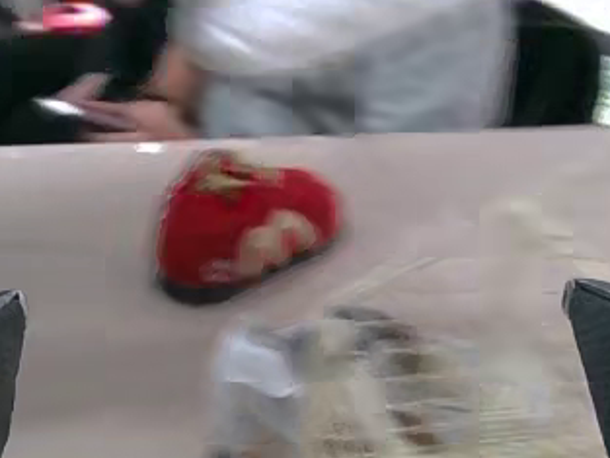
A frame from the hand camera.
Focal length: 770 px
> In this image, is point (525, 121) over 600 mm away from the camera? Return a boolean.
true
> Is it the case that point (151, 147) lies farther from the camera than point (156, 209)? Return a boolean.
true
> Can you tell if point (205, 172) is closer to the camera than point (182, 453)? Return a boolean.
false
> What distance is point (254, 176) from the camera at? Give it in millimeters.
450
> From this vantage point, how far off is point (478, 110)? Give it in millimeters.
822
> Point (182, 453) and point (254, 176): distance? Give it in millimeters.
180
